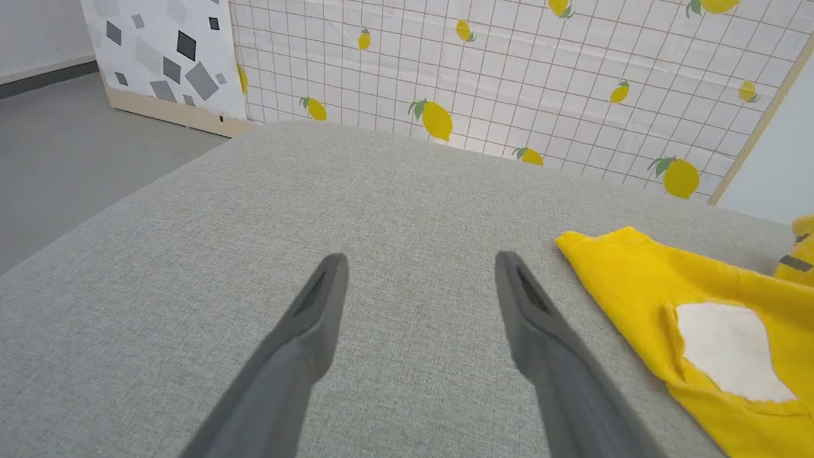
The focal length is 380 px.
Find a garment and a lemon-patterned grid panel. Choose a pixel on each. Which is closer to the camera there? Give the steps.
Garment: at (764, 359), depth ~ 20.7 cm
Lemon-patterned grid panel: at (532, 73), depth ~ 81.4 cm
Comparison: 20.7 < 81.4
Answer: garment
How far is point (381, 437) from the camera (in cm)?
17.4
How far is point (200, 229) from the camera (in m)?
0.279
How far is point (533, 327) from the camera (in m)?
0.079
